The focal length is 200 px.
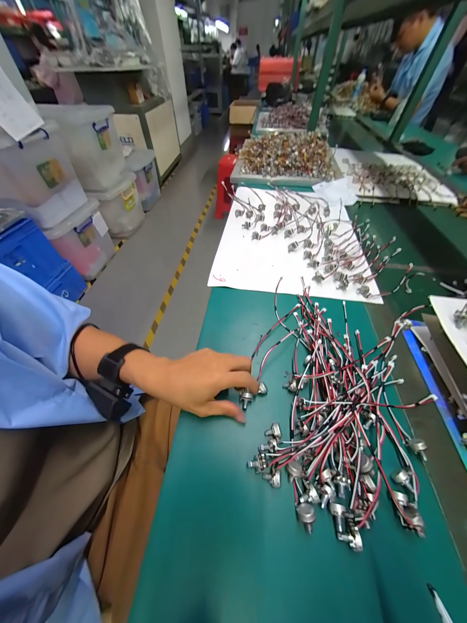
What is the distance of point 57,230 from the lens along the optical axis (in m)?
1.12

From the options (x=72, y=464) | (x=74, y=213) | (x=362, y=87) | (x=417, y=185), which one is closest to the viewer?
(x=72, y=464)

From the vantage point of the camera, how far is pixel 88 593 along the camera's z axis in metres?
0.27

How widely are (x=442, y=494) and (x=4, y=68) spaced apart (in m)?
1.81

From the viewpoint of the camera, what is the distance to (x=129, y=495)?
348mm

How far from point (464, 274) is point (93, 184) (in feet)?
6.28

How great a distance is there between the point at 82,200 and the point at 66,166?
0.570 ft

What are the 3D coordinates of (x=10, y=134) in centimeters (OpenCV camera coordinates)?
(-96.5, -76.5, 85.1)

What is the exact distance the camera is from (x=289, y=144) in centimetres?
74.6

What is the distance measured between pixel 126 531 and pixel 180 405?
27.4 centimetres

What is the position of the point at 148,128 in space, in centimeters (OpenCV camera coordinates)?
(-82.1, -176.8, 190.1)

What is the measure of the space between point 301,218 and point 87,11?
2.40 meters

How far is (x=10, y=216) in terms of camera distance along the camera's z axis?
93.9cm

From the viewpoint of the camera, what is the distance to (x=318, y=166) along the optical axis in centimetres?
71.5

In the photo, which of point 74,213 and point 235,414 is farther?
point 74,213

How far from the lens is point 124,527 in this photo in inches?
12.61

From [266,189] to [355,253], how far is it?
16.85 inches

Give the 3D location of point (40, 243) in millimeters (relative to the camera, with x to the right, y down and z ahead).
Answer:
(-1032, -362, 1050)

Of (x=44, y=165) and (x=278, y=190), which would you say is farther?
(x=44, y=165)

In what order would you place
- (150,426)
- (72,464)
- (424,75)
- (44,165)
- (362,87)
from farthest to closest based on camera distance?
1. (362,87)
2. (44,165)
3. (424,75)
4. (150,426)
5. (72,464)

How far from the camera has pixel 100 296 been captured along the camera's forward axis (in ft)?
5.31

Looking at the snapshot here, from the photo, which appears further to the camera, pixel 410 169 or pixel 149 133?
pixel 149 133

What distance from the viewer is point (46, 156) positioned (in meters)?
1.00
